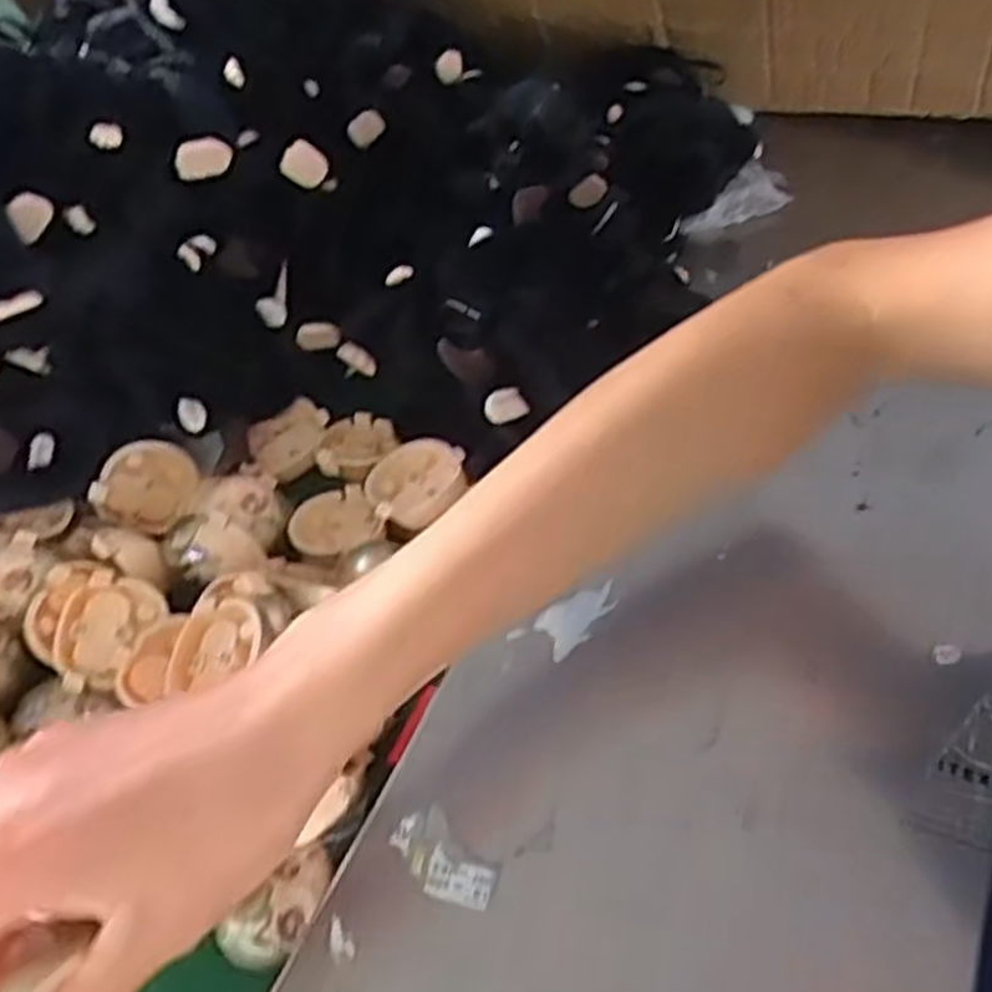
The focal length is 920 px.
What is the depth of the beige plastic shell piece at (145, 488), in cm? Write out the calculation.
Endpoints: (90, 488), (200, 488)
True span ≈ 5.8 cm
Span in pixels = 200 - 90 = 110 px
Distance from the camera = focal length * true span / span in pixels = 920 * 5.8 / 110 = 48.5 cm
